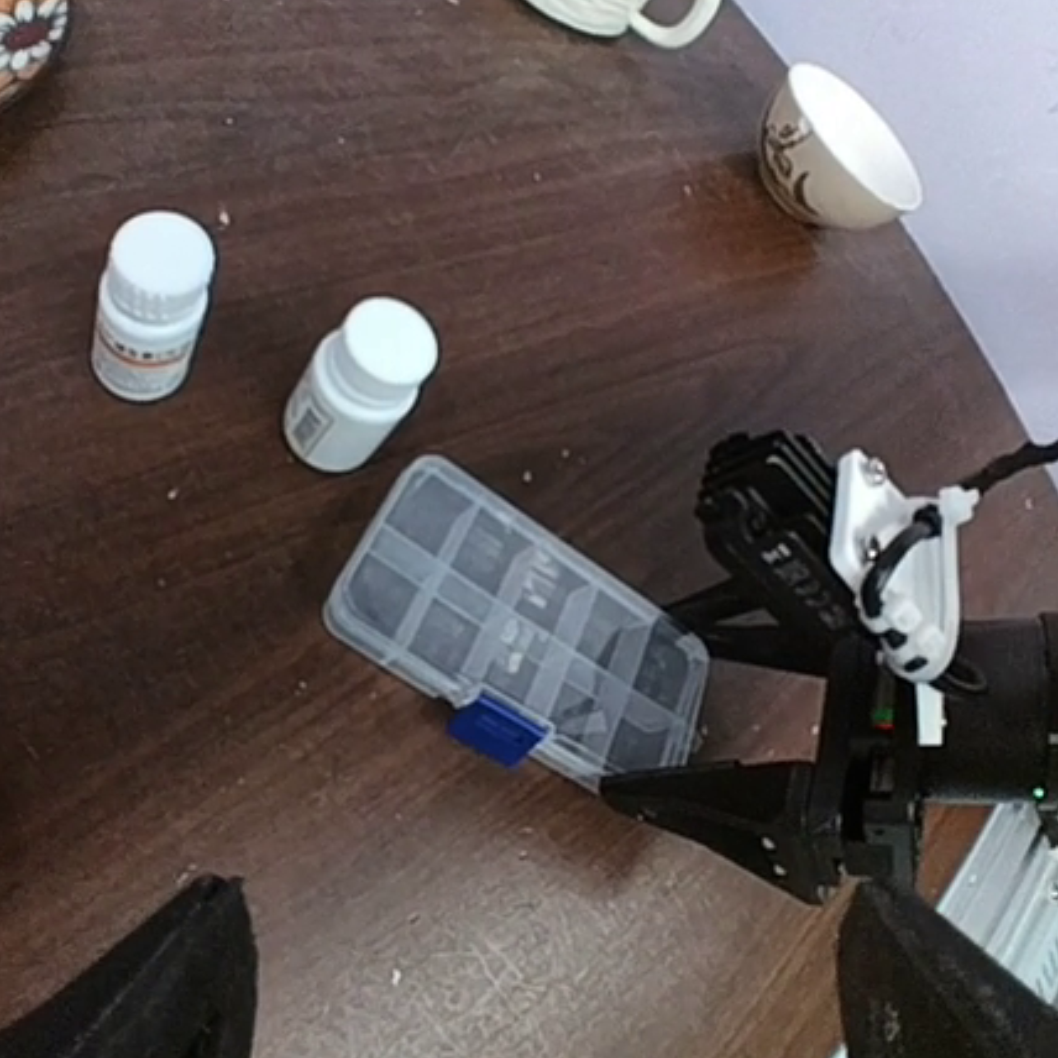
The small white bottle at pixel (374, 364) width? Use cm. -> 3.2
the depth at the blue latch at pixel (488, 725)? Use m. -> 0.250
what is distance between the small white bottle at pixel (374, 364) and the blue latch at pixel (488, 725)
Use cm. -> 11.4
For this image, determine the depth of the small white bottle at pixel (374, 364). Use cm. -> 22.4
